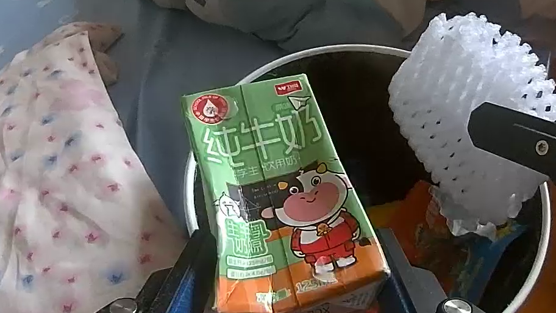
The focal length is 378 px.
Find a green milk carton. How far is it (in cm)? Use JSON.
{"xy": [282, 192], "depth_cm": 11.0}
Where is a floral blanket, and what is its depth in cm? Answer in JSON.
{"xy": [21, 180], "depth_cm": 21.2}
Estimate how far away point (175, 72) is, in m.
0.38
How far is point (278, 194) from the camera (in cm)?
11.0
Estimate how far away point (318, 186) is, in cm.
11.0
